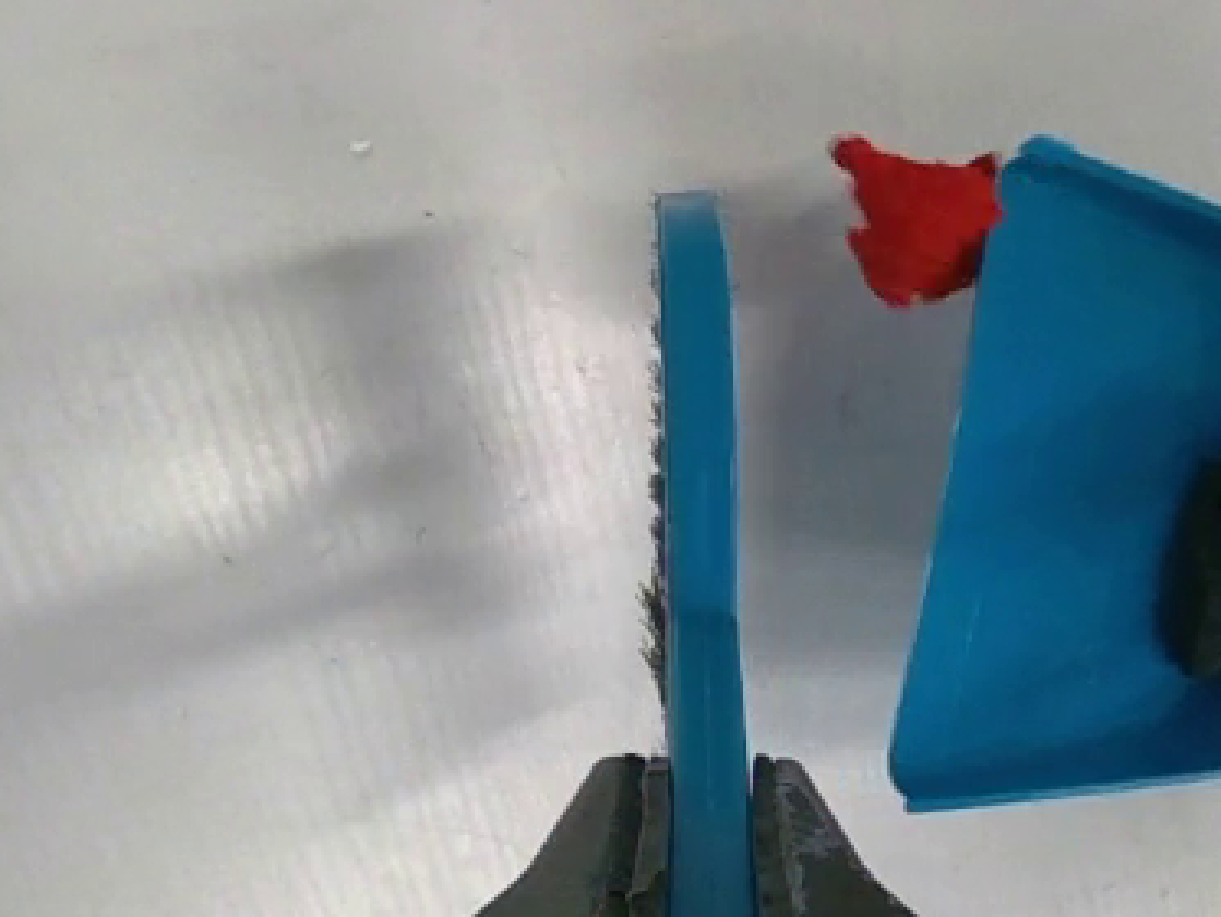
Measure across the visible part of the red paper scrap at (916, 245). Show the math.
Actual size ≈ 2.5 cm
Endpoints: (916, 158), (916, 302)
Apparent size = 302 − 158 = 144 px
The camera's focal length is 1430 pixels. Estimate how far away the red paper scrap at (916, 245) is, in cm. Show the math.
Distance = focal length × actual size / apparent size = 1430 × 2.5 / 144 = 24.8 cm
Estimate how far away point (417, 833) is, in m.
0.293
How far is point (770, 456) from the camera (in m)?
0.323
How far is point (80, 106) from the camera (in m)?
0.247
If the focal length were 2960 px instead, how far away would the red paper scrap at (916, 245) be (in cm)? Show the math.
Distance = focal length × actual size / apparent size = 2960 × 2.5 / 144 = 51.4 cm
